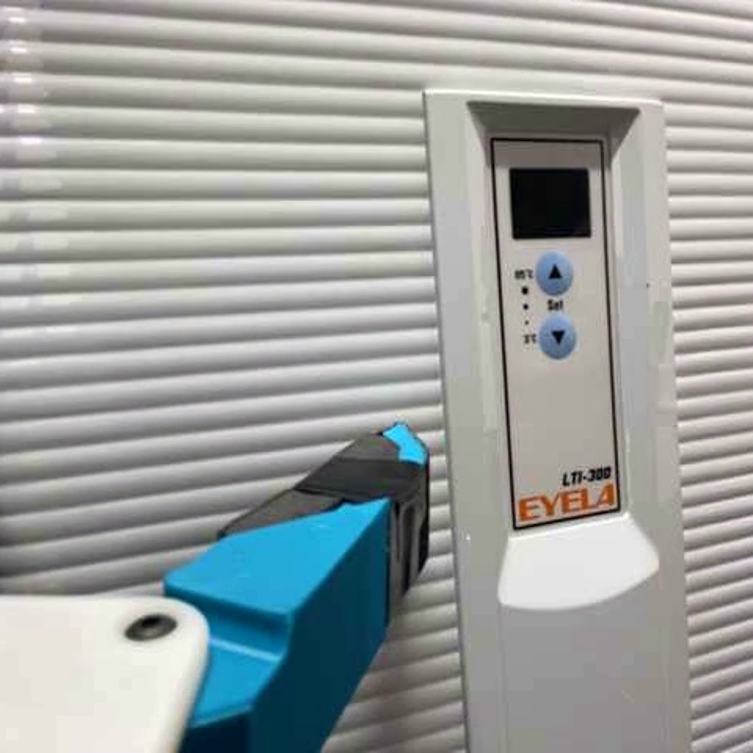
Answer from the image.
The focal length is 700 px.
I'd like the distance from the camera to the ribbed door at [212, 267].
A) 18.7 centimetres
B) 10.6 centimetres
A

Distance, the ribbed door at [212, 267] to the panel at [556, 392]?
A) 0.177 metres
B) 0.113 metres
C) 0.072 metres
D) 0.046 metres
B

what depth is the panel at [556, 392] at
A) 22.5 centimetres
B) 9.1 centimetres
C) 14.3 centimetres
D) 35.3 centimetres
A

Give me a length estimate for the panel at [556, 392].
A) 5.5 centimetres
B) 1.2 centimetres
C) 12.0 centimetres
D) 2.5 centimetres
C

